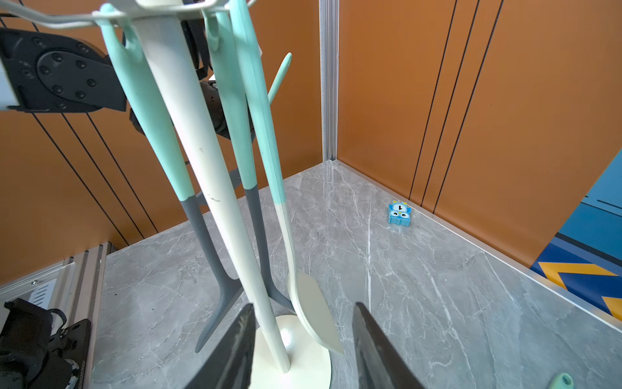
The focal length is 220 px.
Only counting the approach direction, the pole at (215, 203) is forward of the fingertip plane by 0.059m.
